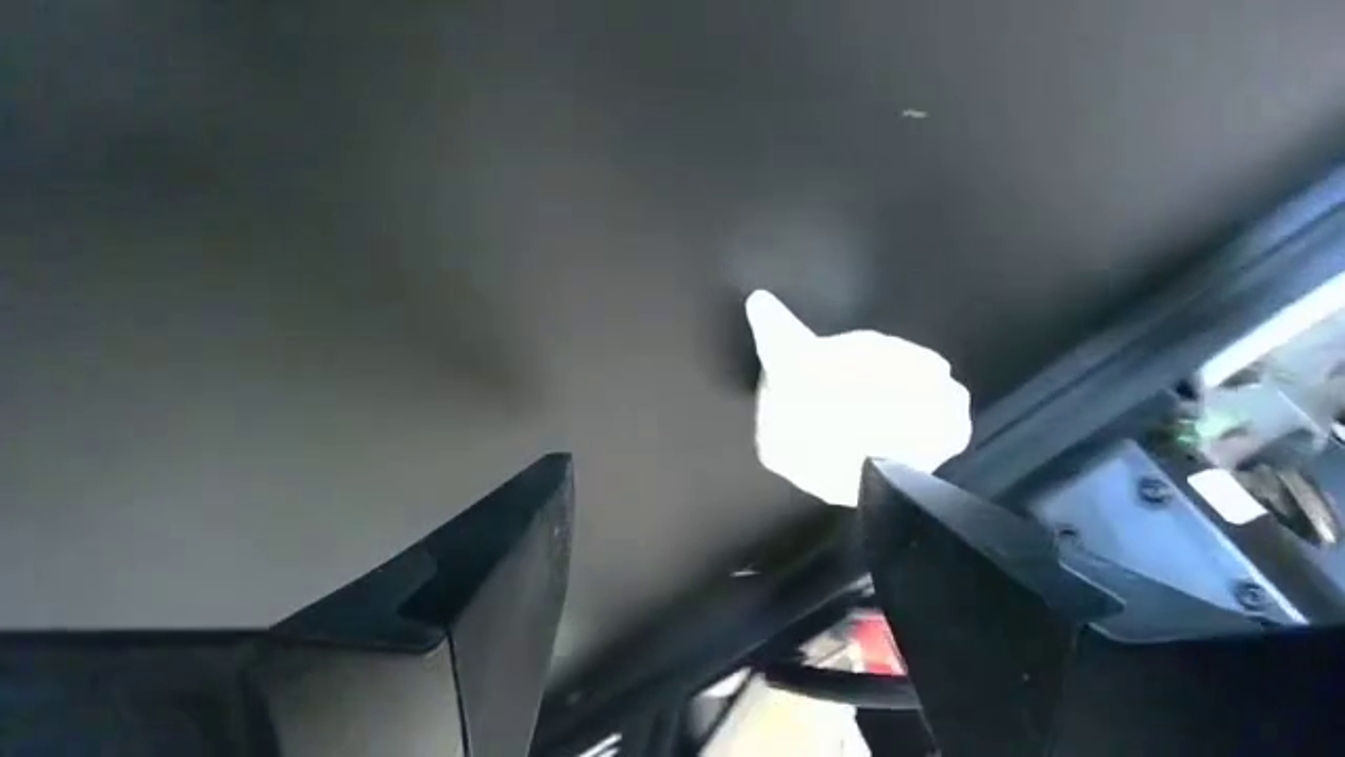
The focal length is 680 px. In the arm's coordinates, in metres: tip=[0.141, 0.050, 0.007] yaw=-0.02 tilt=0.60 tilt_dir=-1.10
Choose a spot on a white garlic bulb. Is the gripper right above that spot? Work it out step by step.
White garlic bulb: pixel (852, 411)
Where the gripper would land: (697, 399)
Gap right in the image ≈ 0.029 m
Gap up in the image ≈ -0.007 m
Image right, in the arm's axes = (cos(yaw), sin(yaw)) = (cos(-0.02), sin(-0.02)) = (1.000, -0.020)
Image up, in the arm's axes = (-sin(yaw), cos(yaw)) = (0.020, 1.000)
Move = gap right × image right + gap up × image up = 0.029 × (1.000, -0.020) + (-0.007) × (0.020, 1.000) = (0.029, -0.008) m
New position = tip + move = (0.141, 0.050) + (0.029, -0.008) = (0.170, 0.042) m
Distance to move = √(0.029² + (-0.008)²) = 0.030 m
Lined up (within 0.02 m)? 0.030 ≥ 0.02, so no
